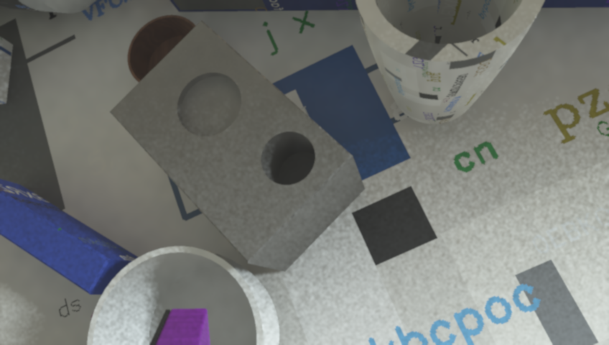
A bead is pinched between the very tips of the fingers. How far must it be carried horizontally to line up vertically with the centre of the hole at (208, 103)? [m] approximately 0.072 m
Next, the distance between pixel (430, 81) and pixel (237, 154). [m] approximately 0.062 m
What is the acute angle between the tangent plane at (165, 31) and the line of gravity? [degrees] approximately 7°
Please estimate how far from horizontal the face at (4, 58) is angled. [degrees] approximately 90°
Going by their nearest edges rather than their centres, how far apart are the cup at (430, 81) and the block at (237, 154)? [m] approximately 0.026 m
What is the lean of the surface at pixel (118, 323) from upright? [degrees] approximately 3°
